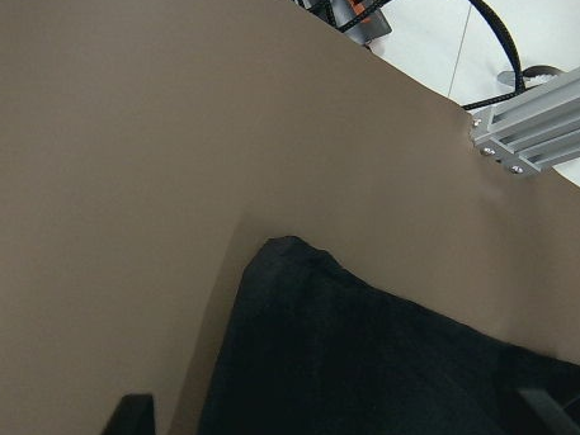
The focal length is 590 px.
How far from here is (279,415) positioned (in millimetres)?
367

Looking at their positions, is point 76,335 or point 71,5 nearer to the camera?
point 76,335

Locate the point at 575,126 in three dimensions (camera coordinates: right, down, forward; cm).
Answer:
(20.5, -6.6, 42.3)

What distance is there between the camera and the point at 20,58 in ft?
1.135

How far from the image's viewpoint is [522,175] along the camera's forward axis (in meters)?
0.501

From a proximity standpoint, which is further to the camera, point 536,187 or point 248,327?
point 536,187

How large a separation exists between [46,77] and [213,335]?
18.5 centimetres

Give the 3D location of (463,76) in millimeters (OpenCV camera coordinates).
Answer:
(183, -149, 618)

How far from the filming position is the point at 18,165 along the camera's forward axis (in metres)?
0.333

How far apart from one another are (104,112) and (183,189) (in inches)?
2.67

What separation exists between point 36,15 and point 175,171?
0.418 feet

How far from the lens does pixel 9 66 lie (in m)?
0.342

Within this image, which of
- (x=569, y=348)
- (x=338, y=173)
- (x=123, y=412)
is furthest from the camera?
(x=569, y=348)

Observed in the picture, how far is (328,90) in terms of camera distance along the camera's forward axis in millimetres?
438

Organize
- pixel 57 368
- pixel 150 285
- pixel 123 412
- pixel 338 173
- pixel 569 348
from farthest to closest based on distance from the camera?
pixel 569 348 → pixel 338 173 → pixel 150 285 → pixel 57 368 → pixel 123 412

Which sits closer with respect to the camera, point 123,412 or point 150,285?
point 123,412

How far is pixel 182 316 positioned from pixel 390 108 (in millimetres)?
229

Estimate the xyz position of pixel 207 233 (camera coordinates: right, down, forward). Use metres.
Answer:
(-0.052, 0.010, 0.374)

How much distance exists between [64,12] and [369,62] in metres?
0.227

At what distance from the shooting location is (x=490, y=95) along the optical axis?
0.635 meters

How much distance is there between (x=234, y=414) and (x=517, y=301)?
0.250 m

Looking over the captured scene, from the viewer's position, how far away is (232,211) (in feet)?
1.265

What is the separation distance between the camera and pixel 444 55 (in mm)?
613
